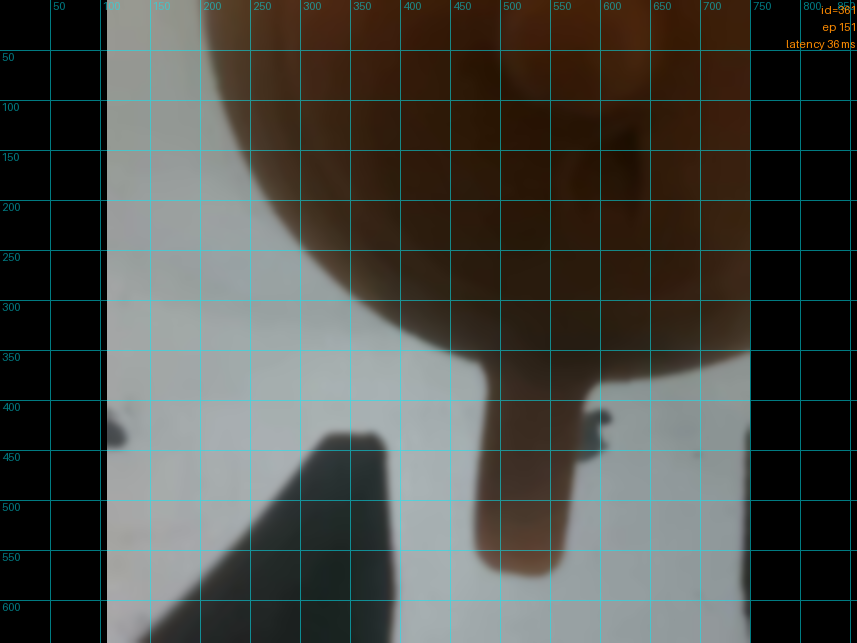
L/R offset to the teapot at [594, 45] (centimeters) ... right: 0.5
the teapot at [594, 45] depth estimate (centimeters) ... 10.4
